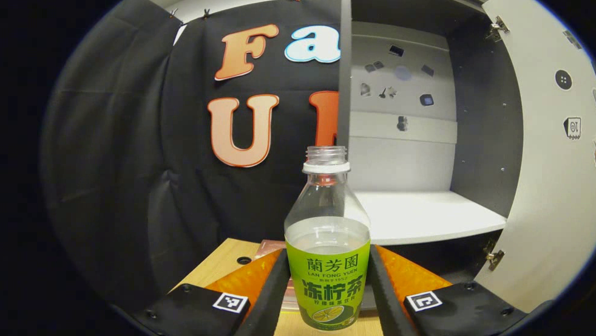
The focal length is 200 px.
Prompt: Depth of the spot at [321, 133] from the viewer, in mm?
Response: 644 mm

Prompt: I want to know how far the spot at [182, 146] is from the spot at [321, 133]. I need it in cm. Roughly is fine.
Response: 65 cm

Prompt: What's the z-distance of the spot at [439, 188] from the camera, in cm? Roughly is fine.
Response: 46 cm

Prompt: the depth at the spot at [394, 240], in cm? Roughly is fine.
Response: 23 cm

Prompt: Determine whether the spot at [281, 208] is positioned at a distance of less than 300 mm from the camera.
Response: nope

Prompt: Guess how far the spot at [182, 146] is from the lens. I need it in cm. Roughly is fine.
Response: 80 cm

